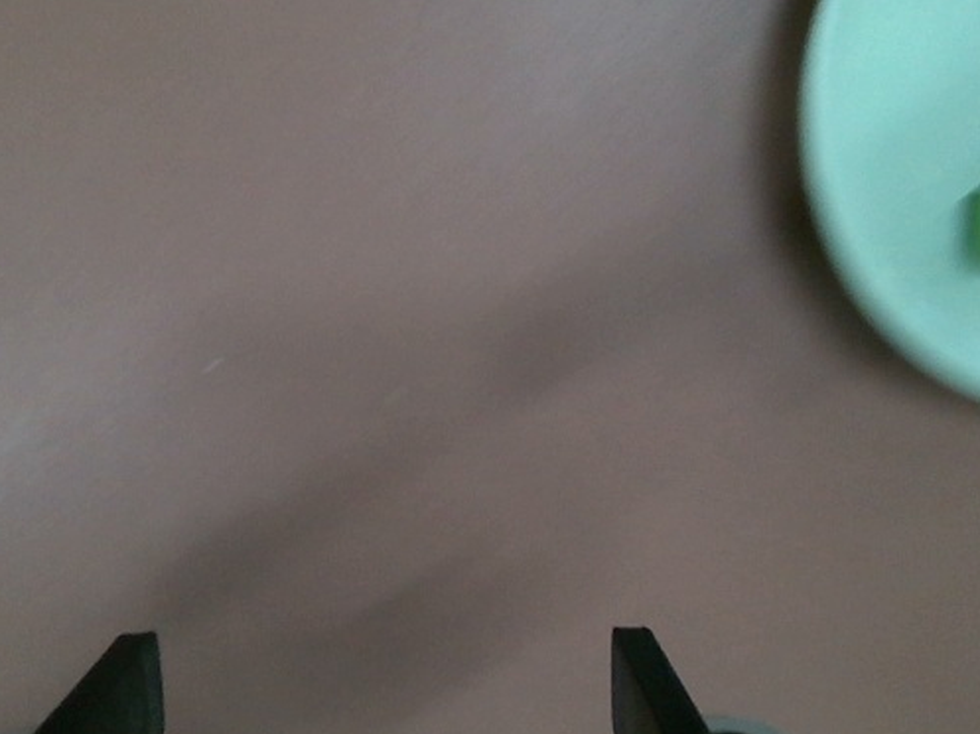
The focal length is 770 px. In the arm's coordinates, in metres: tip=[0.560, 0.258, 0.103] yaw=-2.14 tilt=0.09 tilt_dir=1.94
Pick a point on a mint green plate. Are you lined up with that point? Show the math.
Mint green plate: at (933, 64)
Where the gripper would land: (418, 478)
Gap right in the image ≈ 0.162 m
Gap up in the image ≈ 0.135 m
Image right, in the arm's axes = (cos(yaw), sin(yaw)) = (cos(-2.14), sin(-2.14)) = (-0.539, -0.842)
Image up, in the arm's axes = (-sin(yaw), cos(yaw)) = (0.842, -0.539)
Move = gap right · image right + gap up · image up = 0.162 · (-0.539, -0.842) + 0.135 · (0.842, -0.539) = (0.026, -0.209) m
New position = tip + move = (0.560, 0.258) + (0.026, -0.209) = (0.586, 0.049) m
Distance to move = √(0.026² + (-0.209)²) = 0.211 m
Lined up (within 0.02 m)? 0.211 ≥ 0.02, so no
